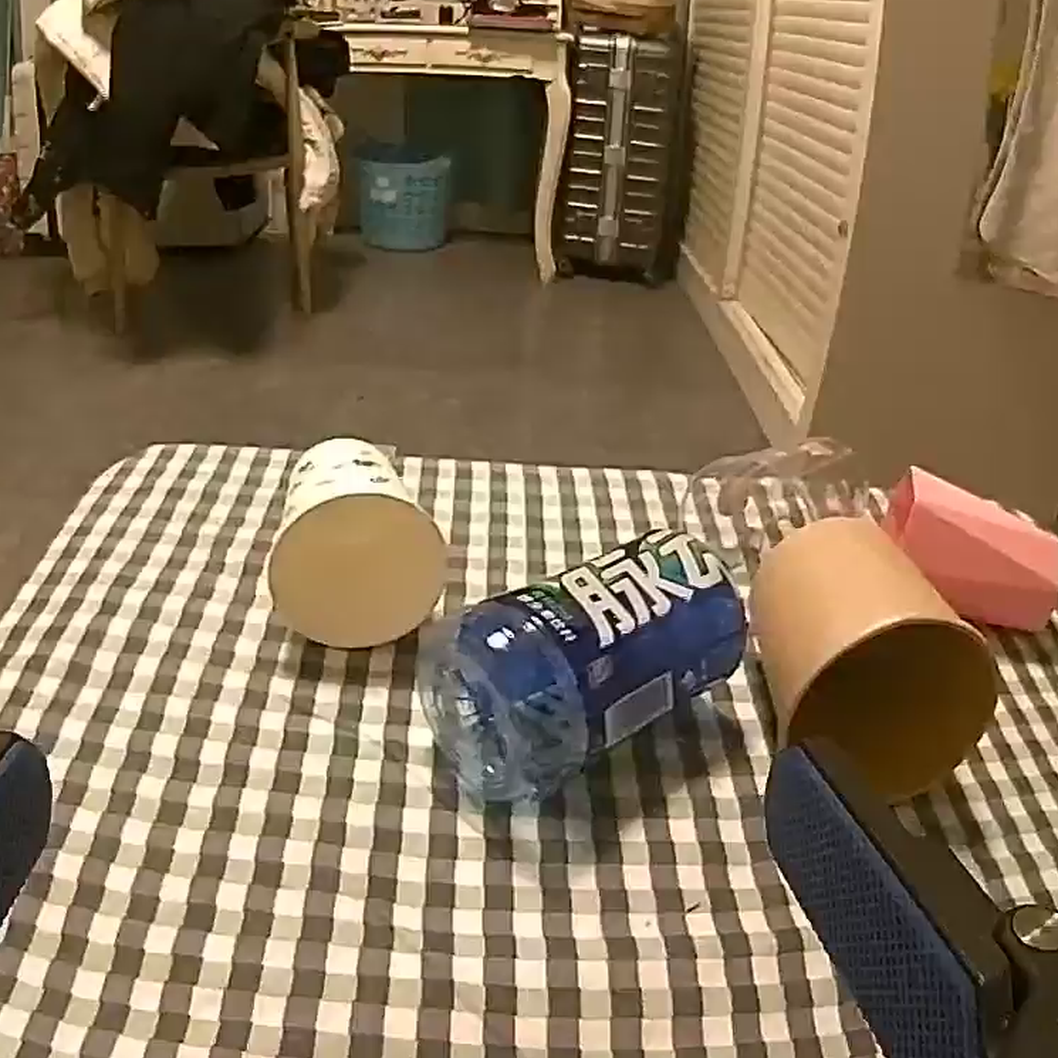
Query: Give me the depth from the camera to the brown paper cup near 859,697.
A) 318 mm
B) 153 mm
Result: A) 318 mm
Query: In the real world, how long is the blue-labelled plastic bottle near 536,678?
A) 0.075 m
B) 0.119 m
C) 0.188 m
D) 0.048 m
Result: B) 0.119 m
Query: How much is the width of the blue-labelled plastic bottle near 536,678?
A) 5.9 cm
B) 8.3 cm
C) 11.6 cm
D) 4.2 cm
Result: A) 5.9 cm
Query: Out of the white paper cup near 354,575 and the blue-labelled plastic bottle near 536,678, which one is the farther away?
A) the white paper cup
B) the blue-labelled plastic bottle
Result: A) the white paper cup
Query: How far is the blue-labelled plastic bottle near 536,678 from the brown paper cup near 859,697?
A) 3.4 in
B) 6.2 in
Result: B) 6.2 in
